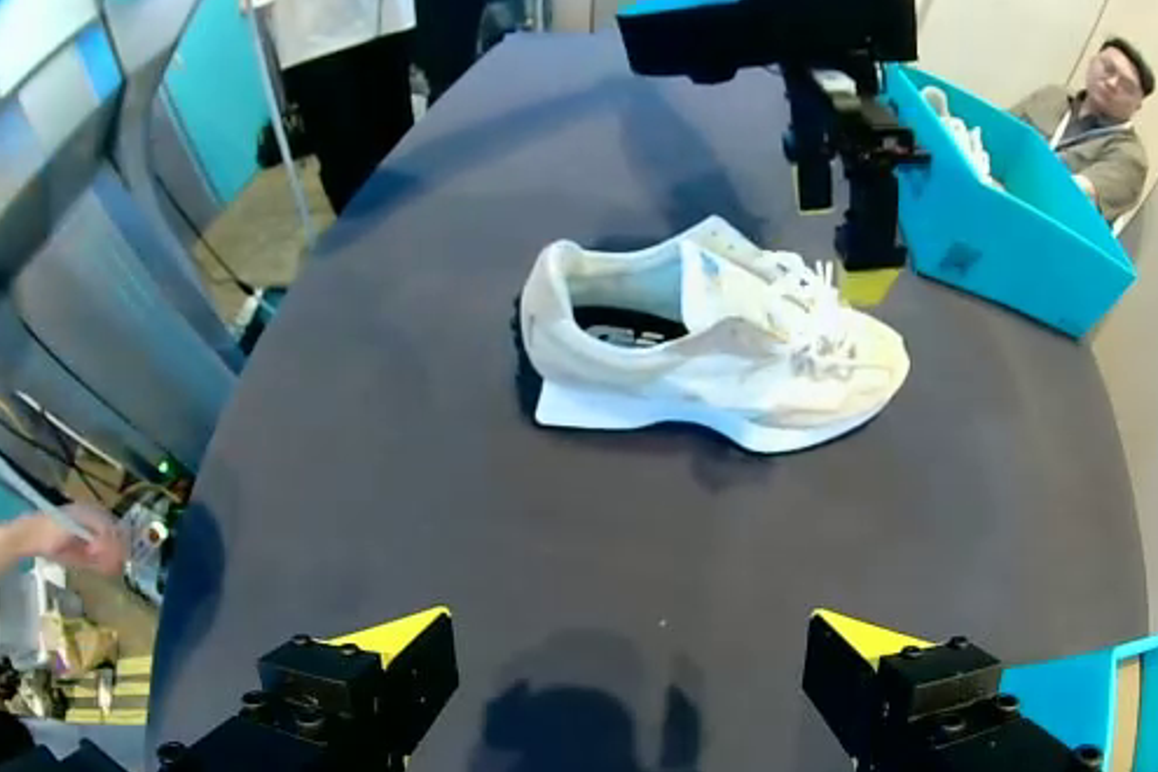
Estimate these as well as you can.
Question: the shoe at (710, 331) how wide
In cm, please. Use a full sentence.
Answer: The width across the shoe at (710, 331) works out to 13.2 cm.

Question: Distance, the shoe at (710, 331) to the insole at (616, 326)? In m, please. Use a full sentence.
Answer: Going straight from the shoe at (710, 331) to the insole at (616, 326) covers 0.092 m.

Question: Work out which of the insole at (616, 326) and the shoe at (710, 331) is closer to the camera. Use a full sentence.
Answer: The nearer to the camera, of the insole at (616, 326) and the shoe at (710, 331), is the shoe.

